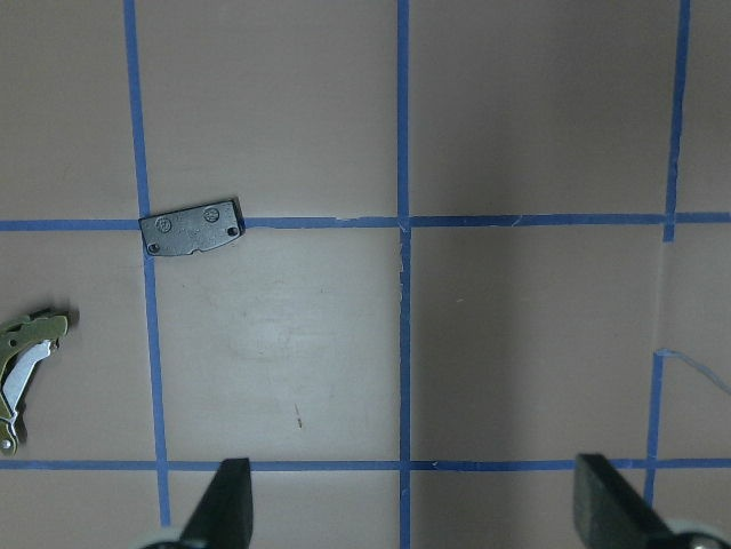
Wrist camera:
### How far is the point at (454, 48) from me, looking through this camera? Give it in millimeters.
Depth: 463 millimeters.

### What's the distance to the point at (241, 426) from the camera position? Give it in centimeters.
Close to 51.8 centimeters.

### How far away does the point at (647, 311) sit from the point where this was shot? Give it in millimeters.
That's 495 millimeters.

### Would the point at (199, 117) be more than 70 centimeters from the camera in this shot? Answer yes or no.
No

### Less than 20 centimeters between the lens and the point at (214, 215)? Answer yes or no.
No

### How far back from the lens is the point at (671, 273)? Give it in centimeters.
Depth: 49.0 centimeters.

